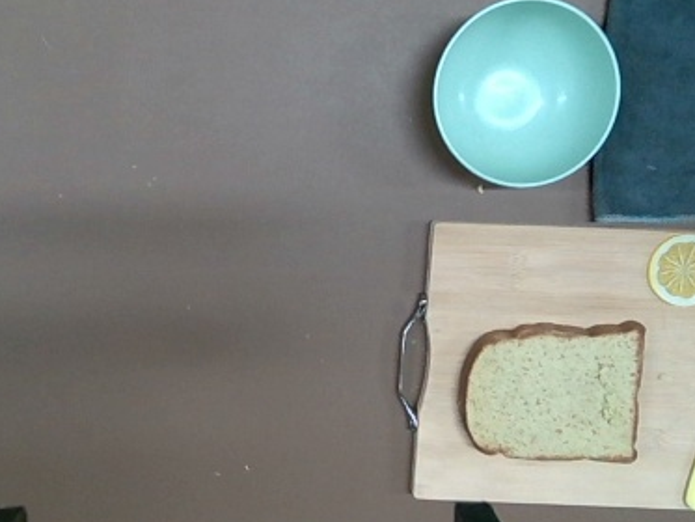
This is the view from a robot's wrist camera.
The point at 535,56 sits 55.2cm from the camera.
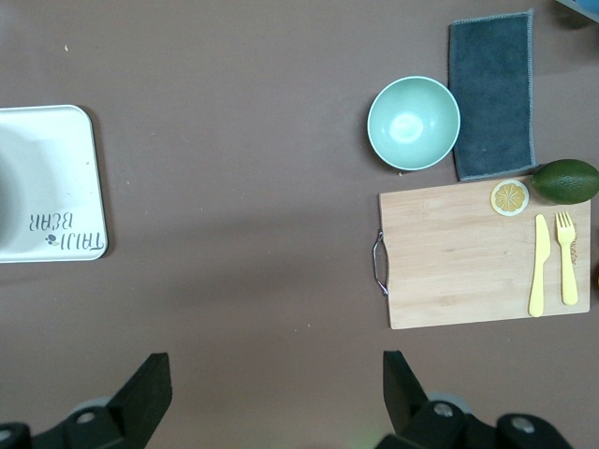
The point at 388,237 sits 59.6cm from the camera.
